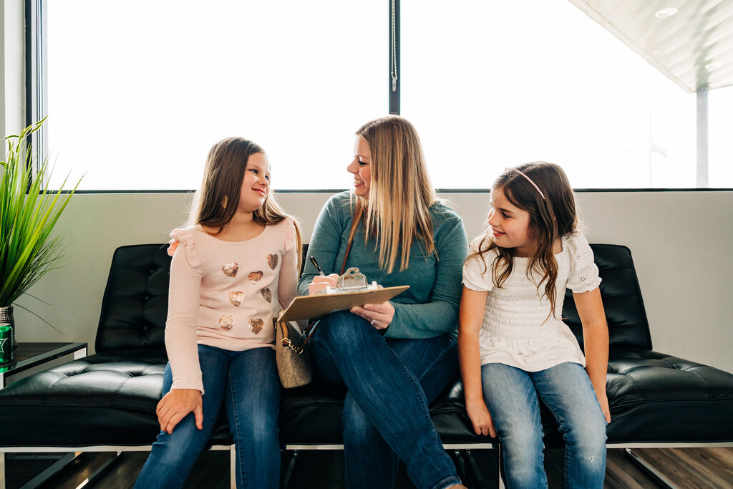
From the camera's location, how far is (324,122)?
220 centimetres

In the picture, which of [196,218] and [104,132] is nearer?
[196,218]

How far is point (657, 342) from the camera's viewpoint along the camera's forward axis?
208 centimetres

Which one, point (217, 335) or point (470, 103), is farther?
point (470, 103)

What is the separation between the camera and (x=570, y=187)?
4.34ft

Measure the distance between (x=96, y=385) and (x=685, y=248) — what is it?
2551 millimetres

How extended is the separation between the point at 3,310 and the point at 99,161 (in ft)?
2.95

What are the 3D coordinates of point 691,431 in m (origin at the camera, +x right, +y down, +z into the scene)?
(0.91, 0.52, 1.18)

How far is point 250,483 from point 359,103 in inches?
70.5

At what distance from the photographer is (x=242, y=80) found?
2.18 meters

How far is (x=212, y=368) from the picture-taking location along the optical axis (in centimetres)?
116

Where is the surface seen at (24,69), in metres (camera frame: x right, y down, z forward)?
(-1.75, -0.90, 2.15)

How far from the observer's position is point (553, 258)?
4.17ft

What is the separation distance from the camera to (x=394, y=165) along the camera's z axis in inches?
54.4

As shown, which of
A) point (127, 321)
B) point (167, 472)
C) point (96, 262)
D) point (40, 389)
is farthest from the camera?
point (96, 262)

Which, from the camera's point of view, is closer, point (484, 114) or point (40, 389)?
point (40, 389)

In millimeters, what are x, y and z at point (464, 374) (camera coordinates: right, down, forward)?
(276, 368, 1189)

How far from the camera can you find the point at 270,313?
1330 mm

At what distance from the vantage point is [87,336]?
2088 millimetres

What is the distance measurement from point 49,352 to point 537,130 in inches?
93.5

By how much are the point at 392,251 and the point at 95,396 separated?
95 centimetres

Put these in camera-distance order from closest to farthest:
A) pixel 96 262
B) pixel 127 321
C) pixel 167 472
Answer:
pixel 167 472 → pixel 127 321 → pixel 96 262

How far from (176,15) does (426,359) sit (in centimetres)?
215
